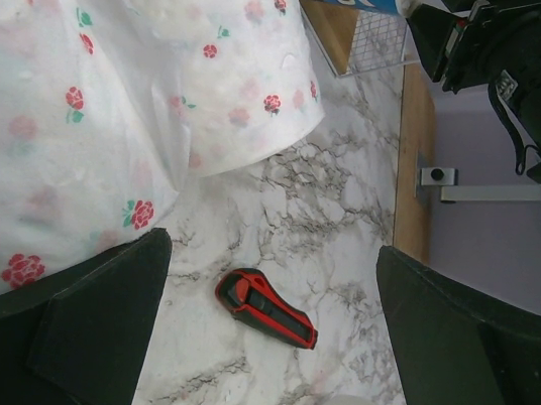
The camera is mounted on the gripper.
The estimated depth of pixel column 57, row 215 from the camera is 9.8 centimetres.
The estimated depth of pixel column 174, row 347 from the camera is 26.6 centimetres.
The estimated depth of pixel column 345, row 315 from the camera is 50.5 centimetres.
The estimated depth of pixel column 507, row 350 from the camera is 6.3 centimetres.
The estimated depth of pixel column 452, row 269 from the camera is 86.1 centimetres.
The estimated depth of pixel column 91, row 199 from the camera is 10.5 centimetres.
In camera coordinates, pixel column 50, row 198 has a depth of 9.7 centimetres.
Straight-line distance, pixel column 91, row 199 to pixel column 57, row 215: 0.9 centimetres.
